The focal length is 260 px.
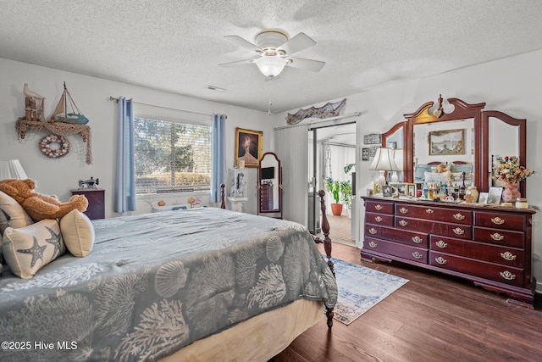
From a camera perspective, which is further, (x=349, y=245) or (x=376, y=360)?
(x=349, y=245)

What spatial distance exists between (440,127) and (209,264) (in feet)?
11.2

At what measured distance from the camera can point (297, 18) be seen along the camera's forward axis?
2.16 meters

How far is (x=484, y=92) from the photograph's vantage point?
10.3ft

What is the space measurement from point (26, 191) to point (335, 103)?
429cm

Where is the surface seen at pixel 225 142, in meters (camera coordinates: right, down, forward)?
(-0.86, -0.74, 4.92)

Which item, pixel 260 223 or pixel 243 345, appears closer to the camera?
pixel 243 345

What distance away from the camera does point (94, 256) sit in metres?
1.41

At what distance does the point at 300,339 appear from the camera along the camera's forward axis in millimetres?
2057

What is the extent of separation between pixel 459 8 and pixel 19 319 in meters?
3.24

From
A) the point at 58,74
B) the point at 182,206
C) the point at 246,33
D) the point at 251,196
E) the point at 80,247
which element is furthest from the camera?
the point at 251,196

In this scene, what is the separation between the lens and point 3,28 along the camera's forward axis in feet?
7.71

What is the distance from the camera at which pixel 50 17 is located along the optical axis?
85.9 inches

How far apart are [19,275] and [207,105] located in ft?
13.1

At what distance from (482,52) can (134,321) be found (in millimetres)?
3917

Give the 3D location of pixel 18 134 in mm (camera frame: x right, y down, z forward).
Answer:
(-2975, -548, 3059)

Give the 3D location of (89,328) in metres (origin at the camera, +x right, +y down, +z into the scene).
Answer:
(-0.76, 0.61, 1.08)

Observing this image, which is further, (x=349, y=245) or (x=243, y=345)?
(x=349, y=245)

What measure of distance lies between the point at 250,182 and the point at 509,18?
427cm

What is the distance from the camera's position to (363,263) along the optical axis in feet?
12.1

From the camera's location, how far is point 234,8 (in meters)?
2.05

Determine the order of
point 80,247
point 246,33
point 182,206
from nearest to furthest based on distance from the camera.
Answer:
point 80,247
point 246,33
point 182,206

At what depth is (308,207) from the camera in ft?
17.3
